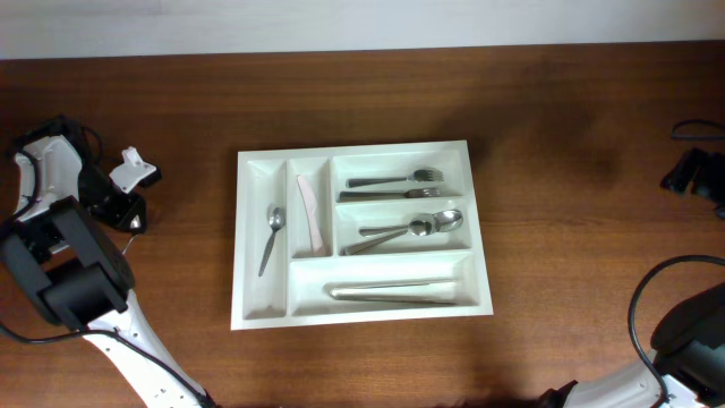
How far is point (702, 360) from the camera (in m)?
0.48
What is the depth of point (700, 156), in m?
0.72
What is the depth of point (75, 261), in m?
0.58
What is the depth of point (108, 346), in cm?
59.8
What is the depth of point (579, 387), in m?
0.69
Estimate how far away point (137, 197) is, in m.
0.86
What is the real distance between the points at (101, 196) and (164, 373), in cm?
32.8
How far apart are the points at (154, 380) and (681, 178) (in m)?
0.75
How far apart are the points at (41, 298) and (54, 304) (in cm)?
1.5
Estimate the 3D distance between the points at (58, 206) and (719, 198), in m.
0.82
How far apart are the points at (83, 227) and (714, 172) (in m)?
0.79
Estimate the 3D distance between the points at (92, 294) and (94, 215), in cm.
33.0
